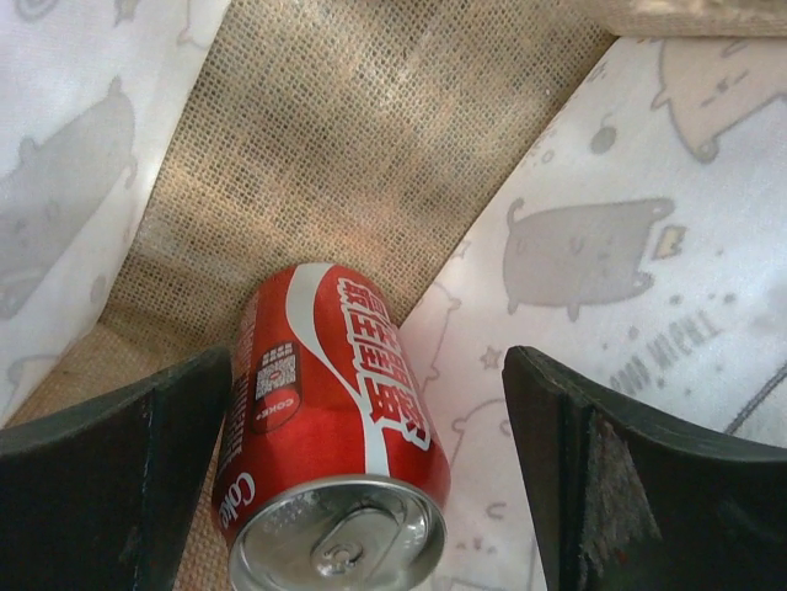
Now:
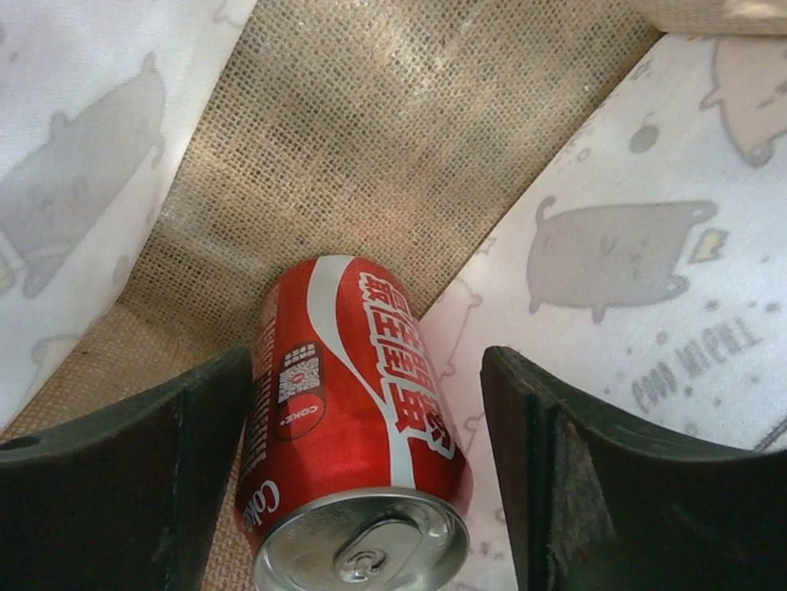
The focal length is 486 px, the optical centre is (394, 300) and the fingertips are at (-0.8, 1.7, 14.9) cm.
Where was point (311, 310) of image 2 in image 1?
[289, 313]
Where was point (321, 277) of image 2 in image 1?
[300, 283]
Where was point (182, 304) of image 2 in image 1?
[165, 322]
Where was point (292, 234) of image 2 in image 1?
[269, 246]
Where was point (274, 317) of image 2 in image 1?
[254, 322]
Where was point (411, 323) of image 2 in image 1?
[388, 325]
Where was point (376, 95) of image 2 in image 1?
[343, 108]
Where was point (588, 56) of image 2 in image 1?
[547, 61]
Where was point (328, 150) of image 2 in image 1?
[300, 164]
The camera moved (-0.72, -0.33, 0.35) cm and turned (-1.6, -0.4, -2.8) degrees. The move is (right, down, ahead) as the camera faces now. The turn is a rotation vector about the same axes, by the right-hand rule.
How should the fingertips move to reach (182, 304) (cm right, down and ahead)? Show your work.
Same point in image 1: (165, 322)
Lens distortion: small
Corrected for the turn = (165, 322) rotated by (1.6, 0.4, 2.8) degrees = (169, 297)
Parallax in x = 169 - 182 = -13 px
Pixels from centre = 169 - 394 = -225 px
Depth = (focal length * move right - pixels from centre * move ahead) / parallax = (486 * (-0.72) - (-225) * 0.35) / (-13) = (-349.92 - (-78.75)) / (-13) = -271.17 / (-13) = 20.9 cm
Right of the camera = (x - centre x) * depth / focal length = (182 - 394) * 20.9 / 486 = -9.1 cm
Down from the camera = (y - centre y) * depth / focal length = (304 - 300) * 20.9 / 486 = 0.2 cm
Offset = (right, down, depth) - fingertips = (-9.1, 0.2, 20.9) - (-0.8, 1.7, 14.9) = (-8.3, -1.5, 6.0) cm
Between the fingers? no
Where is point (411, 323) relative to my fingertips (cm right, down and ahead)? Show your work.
Same point in image 1: (388, 325)
Lens distortion: small
Corrected for the turn = (388, 325) rotated by (1.6, 0.4, 2.8) degrees = (391, 311)
Parallax in x = 391 - 411 = -20 px
Pixels from centre = 391 - 394 = -3 px
Depth = (focal length * move right - pixels from centre * move ahead) / parallax = (486 * (-0.72) - (-3) * 0.35) / (-20) = (-349.92 - (-1.05)) / (-20) = -348.87 / (-20) = 17.4 cm
Right of the camera = (x - centre x) * depth / focal length = (411 - 394) * 17.4 / 486 = 0.6 cm
Down from the camera = (y - centre y) * depth / focal length = (323 - 300) * 17.4 / 486 = 0.8 cm
Offset = (right, down, depth) - fingertips = (0.6, 0.8, 17.4) - (-0.8, 1.7, 14.9) = (1.4, -0.9, 2.5) cm
Between the fingers? no
